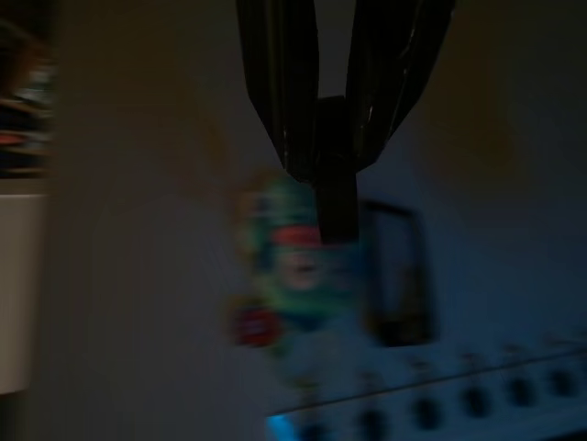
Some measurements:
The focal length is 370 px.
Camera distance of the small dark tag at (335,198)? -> roughly 9.4 centimetres
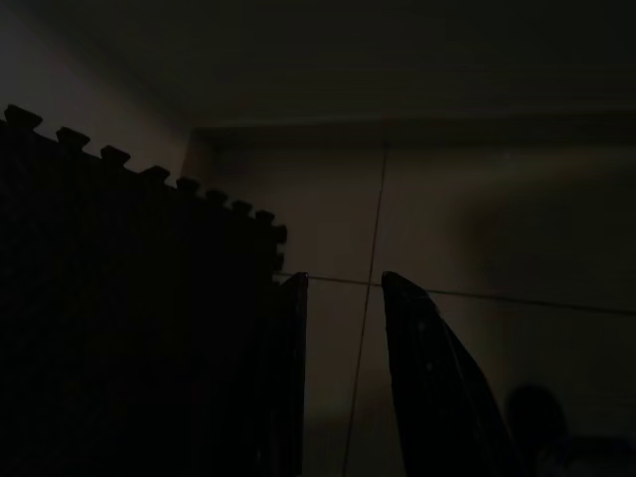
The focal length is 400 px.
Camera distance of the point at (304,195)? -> roughly 79.8 centimetres
